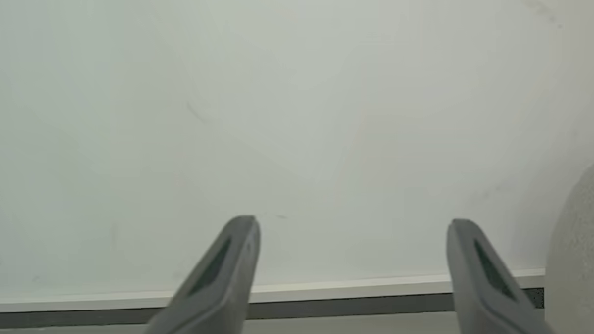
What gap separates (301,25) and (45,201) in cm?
49.9

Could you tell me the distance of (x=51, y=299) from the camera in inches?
35.02

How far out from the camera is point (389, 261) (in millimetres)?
691

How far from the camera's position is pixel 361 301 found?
2.417 feet

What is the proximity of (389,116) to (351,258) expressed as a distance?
236mm

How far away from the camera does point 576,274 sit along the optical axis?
0.367 m

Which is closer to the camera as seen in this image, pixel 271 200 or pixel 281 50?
pixel 281 50

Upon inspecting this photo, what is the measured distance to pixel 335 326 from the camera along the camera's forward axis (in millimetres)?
749

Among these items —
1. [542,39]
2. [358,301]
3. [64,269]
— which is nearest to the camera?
[542,39]

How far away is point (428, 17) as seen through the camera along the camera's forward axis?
51.7 cm

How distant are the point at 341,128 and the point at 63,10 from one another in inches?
14.25

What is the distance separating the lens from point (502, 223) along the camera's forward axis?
2.022 ft

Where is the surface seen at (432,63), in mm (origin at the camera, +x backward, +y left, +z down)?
(-539, -152, -120)

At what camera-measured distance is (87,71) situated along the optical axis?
64.8 centimetres

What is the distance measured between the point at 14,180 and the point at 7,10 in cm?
26.6

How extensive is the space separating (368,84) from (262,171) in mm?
194

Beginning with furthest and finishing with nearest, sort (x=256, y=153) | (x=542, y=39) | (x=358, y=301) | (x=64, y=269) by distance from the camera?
(x=64, y=269) → (x=358, y=301) → (x=256, y=153) → (x=542, y=39)

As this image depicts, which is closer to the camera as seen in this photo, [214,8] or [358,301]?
[214,8]

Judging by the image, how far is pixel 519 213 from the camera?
1.979 ft

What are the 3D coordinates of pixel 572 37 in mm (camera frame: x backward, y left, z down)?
(-489, -295, -142)

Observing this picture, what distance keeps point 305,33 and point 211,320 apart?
0.510 meters

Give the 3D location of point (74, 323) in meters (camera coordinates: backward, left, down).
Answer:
(-0.903, 0.412, 0.290)

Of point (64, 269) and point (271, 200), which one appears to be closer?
point (271, 200)
